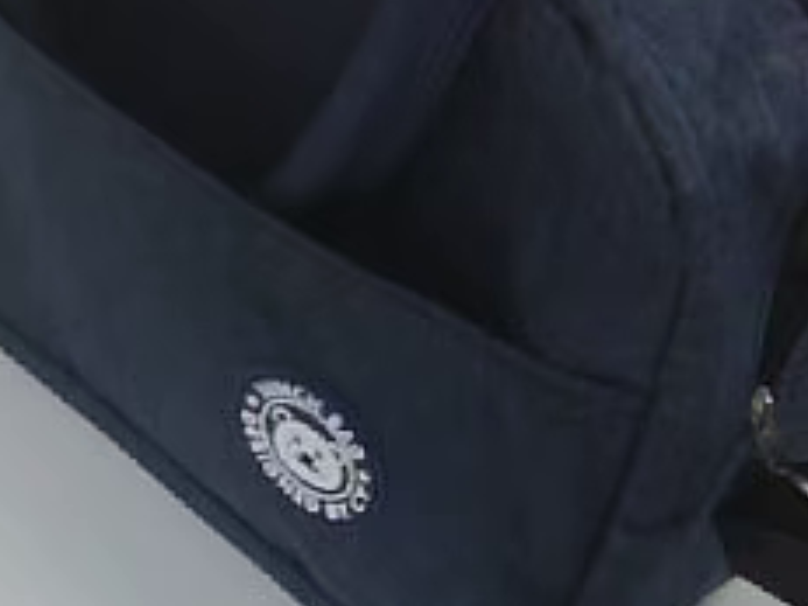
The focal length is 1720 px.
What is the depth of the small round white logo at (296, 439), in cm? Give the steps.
True size: about 3.4 cm
Opposite edges: (249, 392), (366, 508)
Apparent size = sqrt((366 - 249)^2 + (508 - 392)^2) = 165 px
Depth = focal length * true size / apparent size = 1720 * 3.4 / 165 = 35.4 cm
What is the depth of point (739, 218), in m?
0.281
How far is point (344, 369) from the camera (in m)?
0.330
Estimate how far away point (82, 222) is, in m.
0.362
